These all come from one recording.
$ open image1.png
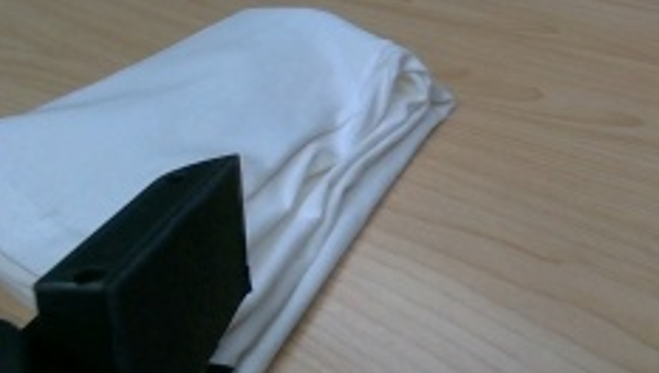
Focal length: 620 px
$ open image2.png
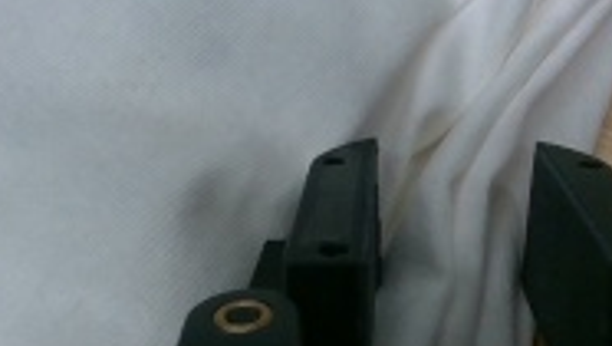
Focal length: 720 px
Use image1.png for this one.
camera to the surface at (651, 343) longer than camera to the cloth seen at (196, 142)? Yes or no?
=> No
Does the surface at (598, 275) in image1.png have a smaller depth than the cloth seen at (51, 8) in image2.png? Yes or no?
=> No
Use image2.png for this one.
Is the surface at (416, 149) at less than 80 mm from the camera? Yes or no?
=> No
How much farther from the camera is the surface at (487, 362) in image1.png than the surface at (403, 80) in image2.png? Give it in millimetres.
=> 80 mm
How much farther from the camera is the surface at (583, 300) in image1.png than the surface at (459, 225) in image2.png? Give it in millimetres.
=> 109 mm
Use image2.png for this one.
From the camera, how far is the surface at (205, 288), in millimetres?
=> Approximately 96 mm
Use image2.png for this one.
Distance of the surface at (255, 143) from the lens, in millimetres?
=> Approximately 104 mm
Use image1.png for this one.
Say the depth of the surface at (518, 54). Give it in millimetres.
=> Approximately 320 mm
